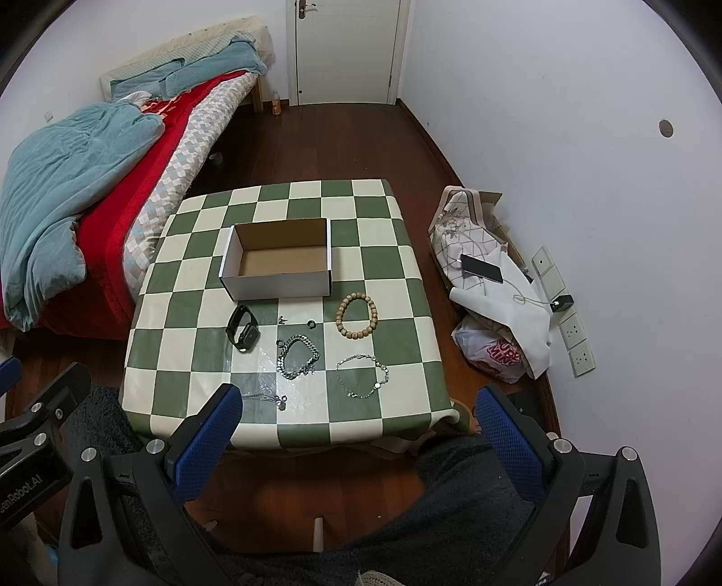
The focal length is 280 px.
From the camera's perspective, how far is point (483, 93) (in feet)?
2.911

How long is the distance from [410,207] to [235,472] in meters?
1.302

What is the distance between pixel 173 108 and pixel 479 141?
1569 millimetres

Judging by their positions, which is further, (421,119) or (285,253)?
(421,119)

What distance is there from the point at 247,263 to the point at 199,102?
3.911 feet

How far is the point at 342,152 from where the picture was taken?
1.490 m

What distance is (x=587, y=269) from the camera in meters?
0.597

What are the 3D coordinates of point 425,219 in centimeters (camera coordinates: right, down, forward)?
(30.9, -40.7, 123.5)

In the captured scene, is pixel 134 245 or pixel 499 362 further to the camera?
pixel 499 362

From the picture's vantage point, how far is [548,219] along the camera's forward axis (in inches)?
28.81

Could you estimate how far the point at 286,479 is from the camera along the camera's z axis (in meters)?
0.670

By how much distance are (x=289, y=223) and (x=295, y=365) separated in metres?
0.246

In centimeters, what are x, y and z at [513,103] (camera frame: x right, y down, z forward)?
(59.4, -78.5, 73.2)

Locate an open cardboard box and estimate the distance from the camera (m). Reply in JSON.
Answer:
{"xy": [277, 264], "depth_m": 0.500}

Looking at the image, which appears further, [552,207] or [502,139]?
[502,139]

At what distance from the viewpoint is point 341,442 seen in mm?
369

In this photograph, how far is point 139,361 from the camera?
381 mm

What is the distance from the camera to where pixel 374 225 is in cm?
56.7
